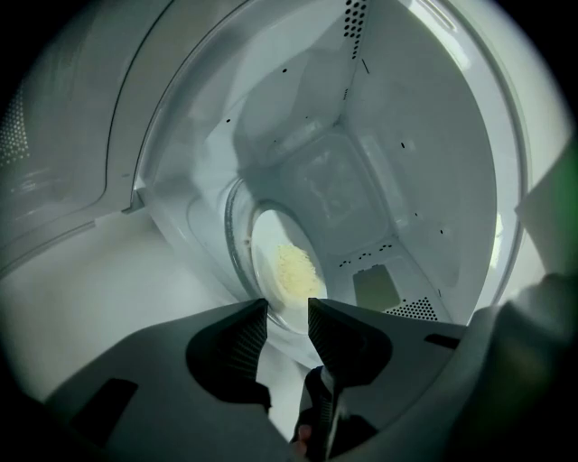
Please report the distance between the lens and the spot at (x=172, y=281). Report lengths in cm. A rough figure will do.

roughly 9cm

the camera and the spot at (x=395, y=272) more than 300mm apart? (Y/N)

N

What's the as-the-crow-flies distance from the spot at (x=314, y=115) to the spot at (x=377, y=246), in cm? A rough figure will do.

roughly 29cm

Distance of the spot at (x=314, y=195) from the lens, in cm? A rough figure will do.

roughly 29cm

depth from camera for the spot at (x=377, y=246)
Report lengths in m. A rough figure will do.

roughly 0.28m

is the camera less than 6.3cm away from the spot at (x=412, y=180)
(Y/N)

N

